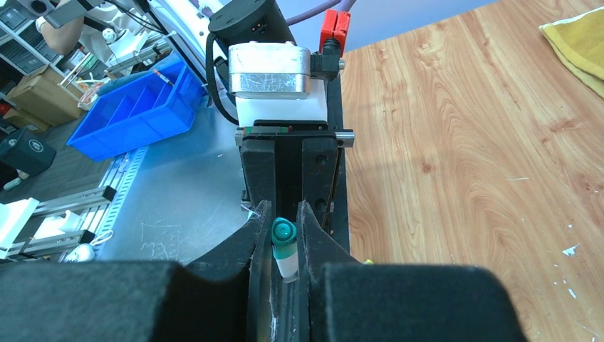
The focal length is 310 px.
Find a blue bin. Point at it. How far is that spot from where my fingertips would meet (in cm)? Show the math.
Where the fingertips would meet: at (286, 209), depth ≈ 14.9 cm
Blue bin: at (139, 124), depth ≈ 70.6 cm
Ahead = object depth - fingertip depth = 70.6 - 14.9 = 55.7 cm
Right of the fingertips ≈ -36.4 cm
Down from the fingertips ≈ -12.3 cm
Distance = √(ahead² + right² + down²) = √(55.7² + (-36.4)² + (-12.3)²) = 67.7 cm
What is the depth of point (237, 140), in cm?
20.5
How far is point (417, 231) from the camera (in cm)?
37.6
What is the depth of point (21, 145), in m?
2.85
